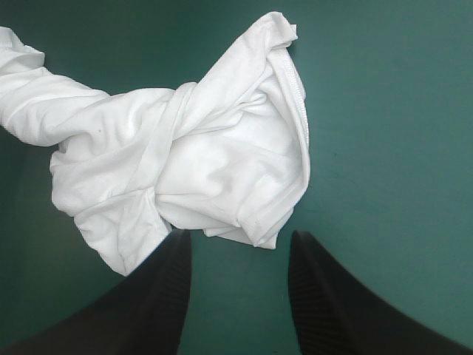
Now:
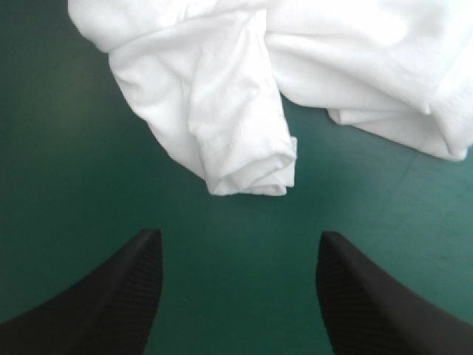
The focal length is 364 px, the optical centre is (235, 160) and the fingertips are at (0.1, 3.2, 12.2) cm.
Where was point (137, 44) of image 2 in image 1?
[87, 211]
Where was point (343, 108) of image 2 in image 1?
[205, 228]
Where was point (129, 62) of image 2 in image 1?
[85, 219]
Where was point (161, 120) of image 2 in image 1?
[105, 248]
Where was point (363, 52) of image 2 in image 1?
[200, 202]
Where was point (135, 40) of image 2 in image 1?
[86, 209]
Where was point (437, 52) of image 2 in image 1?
[231, 199]
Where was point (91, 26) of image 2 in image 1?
[63, 205]
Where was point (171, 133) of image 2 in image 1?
[111, 255]
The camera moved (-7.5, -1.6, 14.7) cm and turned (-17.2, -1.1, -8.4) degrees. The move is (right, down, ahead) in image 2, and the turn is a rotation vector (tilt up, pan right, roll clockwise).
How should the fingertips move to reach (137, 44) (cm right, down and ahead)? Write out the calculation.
Same point in image 1: (87, 211)
Lens distortion: small
With the camera's turn undone = (87, 211) rotated by (17.2, 1.1, 8.4) degrees = (96, 79)
Disparity in x = 96 − 137 = -41 px
Pixels from centre = 96 − 235 = -139 px
Depth = (focal length × move right − pixels from centre × move ahead) / disparity = (364 × (-7.5) − (-139) × 14.7) / (-41) = (-2730 − (-2043.3)) / (-41) = -686.7 / (-41) = 16.7 cm
Right of the camera = (x − centre x) × depth / focal length = (137 − 235) × 16.7 / 364 = -4.5 cm
Down from the camera = (y − centre y) × depth / focal length = (44 − 160) × 16.7 / 364 = -5.3 cm
Offset = (right, down, depth) − fingertips = (-4.5, -5.3, 16.7) − (0.1, 3.2, 12.2) = (-4.6, -8.5, 4.5) cm
Between the fingers? no
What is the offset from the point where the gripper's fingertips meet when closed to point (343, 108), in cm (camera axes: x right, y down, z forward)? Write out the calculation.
Same point in image 1: (205, 228)
Lens distortion: small
With the camera's turn undone = (205, 228) rotated by (17.2, 1.1, 8.4) degrees = (211, 114)
Disparity in x = 211 − 343 = -132 px
Pixels from centre = 211 − 235 = -24 px
Depth = (focal length × move right − pixels from centre × move ahead) / disparity = (364 × (-7.5) − (-24) × 14.7) / (-132) = (-2730 − (-352.8)) / (-132) = -2377.2 / (-132) = 18.0 cm
Right of the camera = (x − centre x) × depth / focal length = (343 − 235) × 18.0 / 364 = 5.3 cm
Down from the camera = (y − centre y) × depth / focal length = (108 − 160) × 18.0 / 364 = -2.6 cm
Offset = (right, down, depth) − fingertips = (5.3, -2.6, 18.0) − (0.1, 3.2, 12.2) = (5.2, -5.8, 5.8) cm
Between the fingers? no
